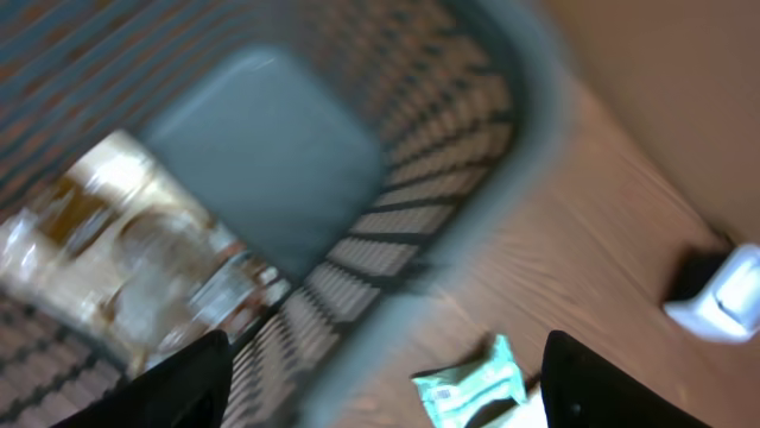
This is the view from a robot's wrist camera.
From the end effector fingertips to the basket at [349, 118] it is 389 mm.
The horizontal and vertical correction to target the teal packet is 92 mm to the right and 310 mm down.
The along-axis distance from the fingertips to the teal packet works out to 247 mm.
